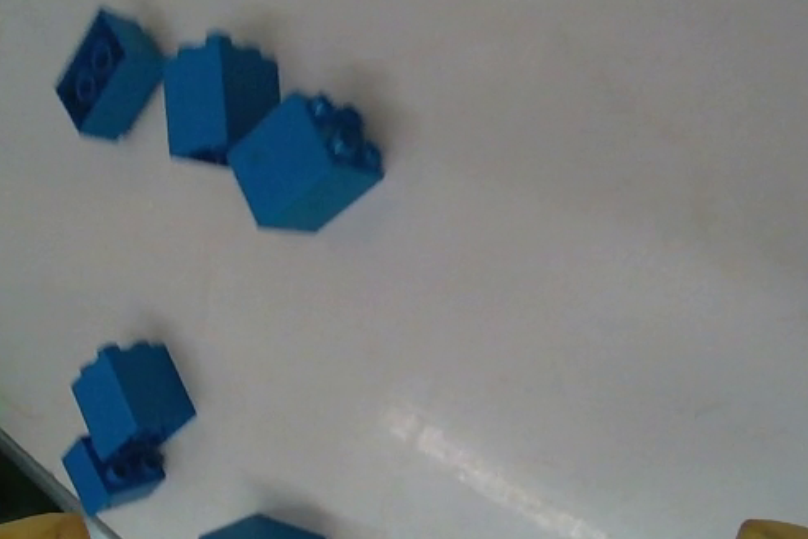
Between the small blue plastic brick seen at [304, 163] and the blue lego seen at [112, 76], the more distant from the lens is the blue lego.
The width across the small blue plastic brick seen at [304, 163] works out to 5.1 cm.
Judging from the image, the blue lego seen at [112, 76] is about 5.4 cm long.
